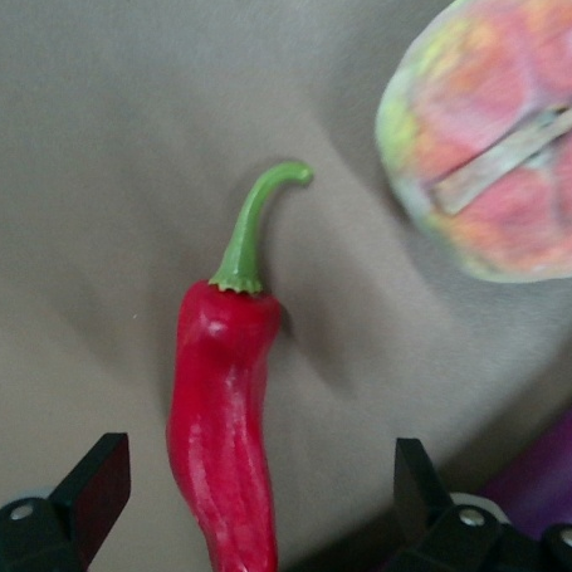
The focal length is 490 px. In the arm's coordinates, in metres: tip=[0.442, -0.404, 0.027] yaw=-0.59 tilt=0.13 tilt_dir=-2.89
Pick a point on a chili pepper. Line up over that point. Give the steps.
Chili pepper: pixel (223, 444)
Spot straight below the gripper: (262, 468)
Gap right in the picture ≈ -0.012 m
Gap up in the picture ≈ 0.011 m
Picture right, in the arm's axes = (cos(yaw), sin(yaw)) = (cos(-0.59), sin(-0.59)) = (0.831, -0.556)
Picture up, in the arm's axes = (-sin(yaw), cos(yaw)) = (0.556, 0.831)
Move = gap right × picture right + gap up × picture up = -0.012 × (0.831, -0.556) + 0.011 × (0.556, 0.831) = (-0.004, 0.016) m
Target = tip + move = (0.442, -0.404) + (-0.004, 0.016) = (0.438, -0.388) m
Distance to move = √((-0.004)² + 0.016²) = 0.016 m
Lined up before the move (within 0.02 m)? 0.016 < 0.02, so yes
